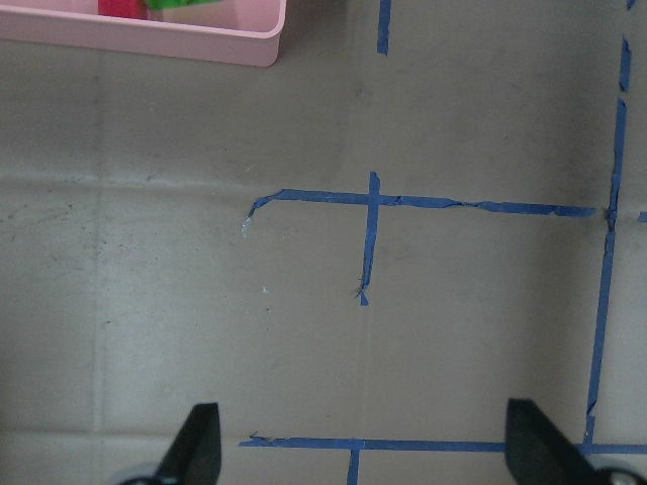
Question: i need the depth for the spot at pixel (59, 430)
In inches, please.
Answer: About 17.5 in

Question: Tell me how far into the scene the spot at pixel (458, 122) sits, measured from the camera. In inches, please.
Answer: About 17.5 in

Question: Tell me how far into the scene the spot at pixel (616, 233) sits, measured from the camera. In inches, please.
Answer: About 18.3 in

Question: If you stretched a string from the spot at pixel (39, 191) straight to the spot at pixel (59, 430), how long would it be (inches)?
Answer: About 8.9 in

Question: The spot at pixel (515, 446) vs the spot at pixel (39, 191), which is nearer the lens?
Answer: The spot at pixel (515, 446)

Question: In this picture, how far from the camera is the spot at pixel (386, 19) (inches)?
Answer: About 17.1 in

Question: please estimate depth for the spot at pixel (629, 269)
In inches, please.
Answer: About 18.4 in

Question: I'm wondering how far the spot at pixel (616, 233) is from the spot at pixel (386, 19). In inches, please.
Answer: About 12.0 in

